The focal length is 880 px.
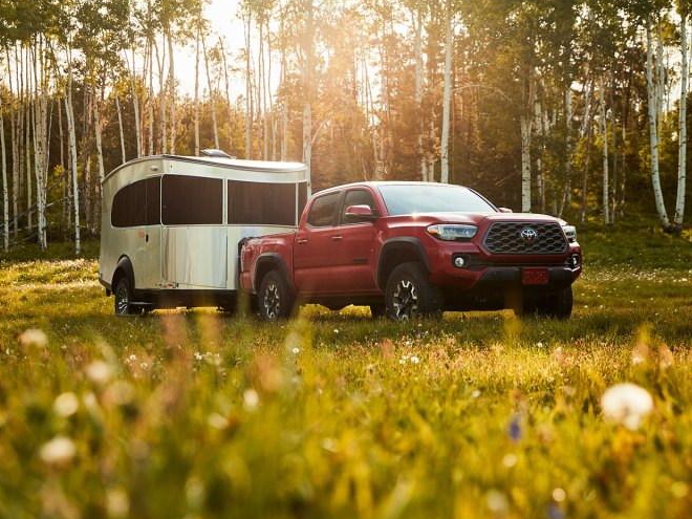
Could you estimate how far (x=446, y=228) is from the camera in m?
11.1

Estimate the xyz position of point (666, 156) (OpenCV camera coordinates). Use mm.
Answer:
(21010, -6740, 58330)

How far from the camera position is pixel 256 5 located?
47695 millimetres

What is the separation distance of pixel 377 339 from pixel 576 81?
37.4 meters

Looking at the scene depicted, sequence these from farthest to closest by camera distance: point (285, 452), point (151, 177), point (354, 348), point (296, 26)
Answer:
point (296, 26)
point (151, 177)
point (354, 348)
point (285, 452)

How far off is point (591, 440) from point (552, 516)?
4.03 feet

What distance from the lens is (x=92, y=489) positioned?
6.71 ft

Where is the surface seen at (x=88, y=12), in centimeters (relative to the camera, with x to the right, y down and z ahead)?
(-1382, -1329, 4686)

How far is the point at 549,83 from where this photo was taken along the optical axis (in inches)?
1853

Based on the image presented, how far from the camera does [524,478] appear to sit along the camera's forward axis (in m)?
2.69

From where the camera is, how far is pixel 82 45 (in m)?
47.7

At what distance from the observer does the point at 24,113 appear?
222ft

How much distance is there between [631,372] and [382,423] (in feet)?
7.68

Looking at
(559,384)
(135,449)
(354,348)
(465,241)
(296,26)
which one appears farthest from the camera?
(296,26)

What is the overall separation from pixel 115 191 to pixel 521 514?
16625 millimetres

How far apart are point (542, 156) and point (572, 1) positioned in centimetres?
714

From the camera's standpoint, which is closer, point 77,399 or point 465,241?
point 77,399

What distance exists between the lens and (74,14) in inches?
1864

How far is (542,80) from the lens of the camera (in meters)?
44.7

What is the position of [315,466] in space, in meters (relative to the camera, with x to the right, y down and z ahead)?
(-0.08, 0.55, 2.31)

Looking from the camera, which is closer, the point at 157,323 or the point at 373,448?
the point at 373,448

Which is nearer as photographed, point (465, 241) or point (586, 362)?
point (586, 362)

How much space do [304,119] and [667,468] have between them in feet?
131
